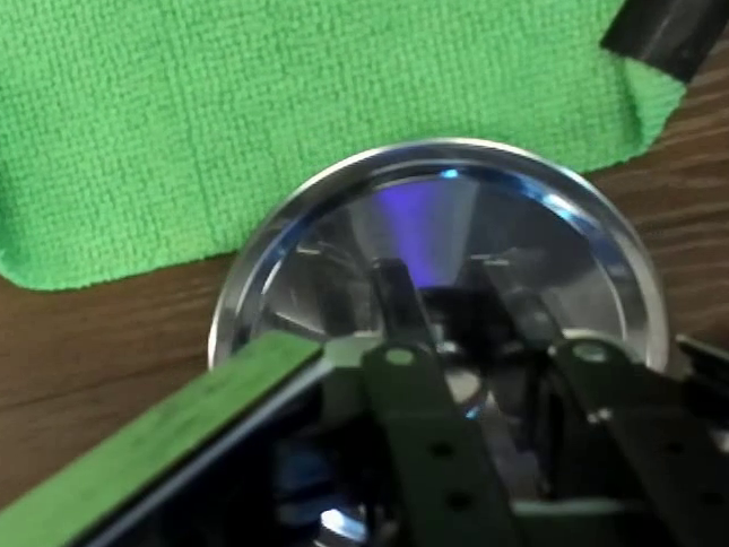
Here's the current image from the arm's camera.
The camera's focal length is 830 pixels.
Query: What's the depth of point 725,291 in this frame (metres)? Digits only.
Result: 0.186
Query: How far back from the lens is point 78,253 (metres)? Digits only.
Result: 0.184
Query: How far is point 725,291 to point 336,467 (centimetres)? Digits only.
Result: 10.6
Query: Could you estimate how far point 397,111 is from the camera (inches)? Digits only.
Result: 7.0
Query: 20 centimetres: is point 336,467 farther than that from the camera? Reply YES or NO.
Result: NO
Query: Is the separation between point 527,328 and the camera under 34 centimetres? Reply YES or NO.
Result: YES
